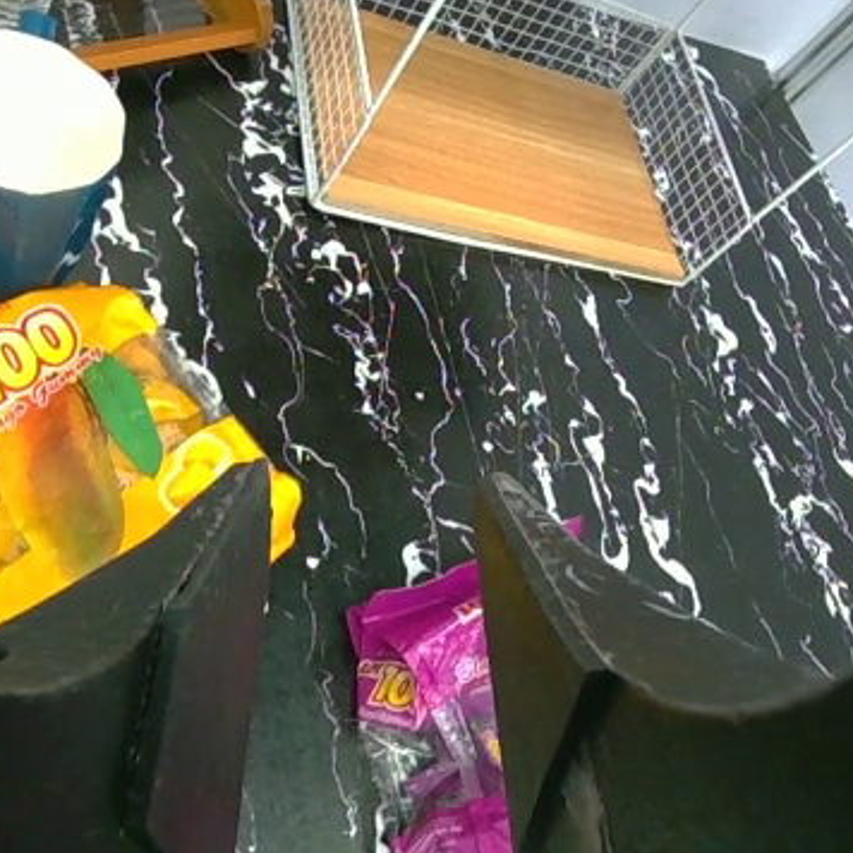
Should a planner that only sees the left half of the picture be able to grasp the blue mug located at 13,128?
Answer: Yes.
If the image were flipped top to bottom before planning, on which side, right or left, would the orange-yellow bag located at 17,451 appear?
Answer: Left.
